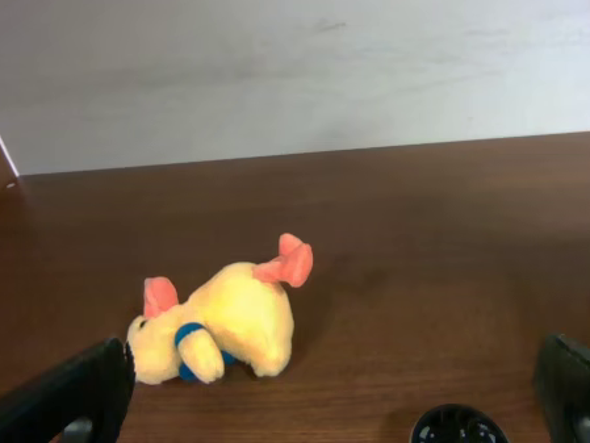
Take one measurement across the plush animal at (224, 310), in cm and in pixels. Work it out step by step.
Physical size ≈ 11.6 cm
Opposite edges: (135, 319), (288, 304)
Apparent size = √((288 - 135)² + (319 - 304)²) = 154 px
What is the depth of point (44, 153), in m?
0.643
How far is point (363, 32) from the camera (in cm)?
54.2
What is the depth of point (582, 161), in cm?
52.1
